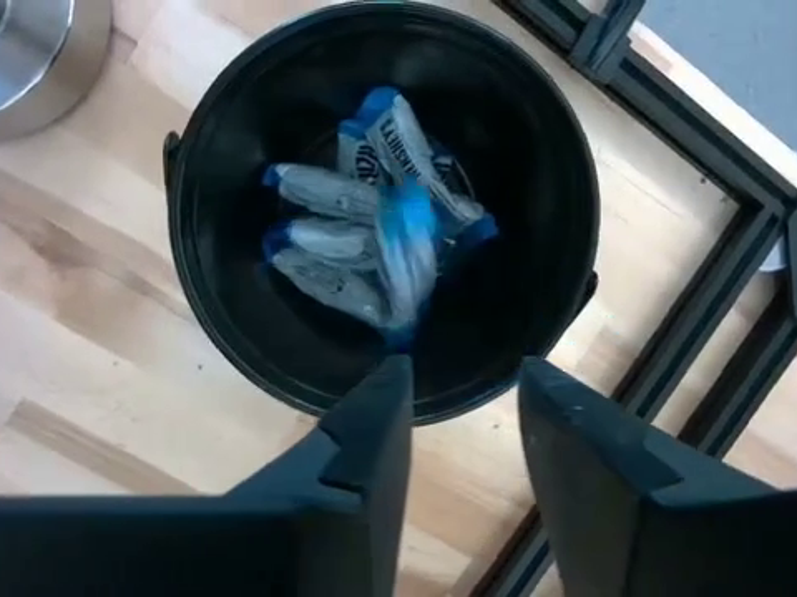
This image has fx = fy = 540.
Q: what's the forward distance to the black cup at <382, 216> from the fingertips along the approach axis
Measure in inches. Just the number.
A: 5.7
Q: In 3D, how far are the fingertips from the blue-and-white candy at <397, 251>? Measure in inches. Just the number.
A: 5.6
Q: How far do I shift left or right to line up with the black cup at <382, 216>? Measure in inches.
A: 1.2 left
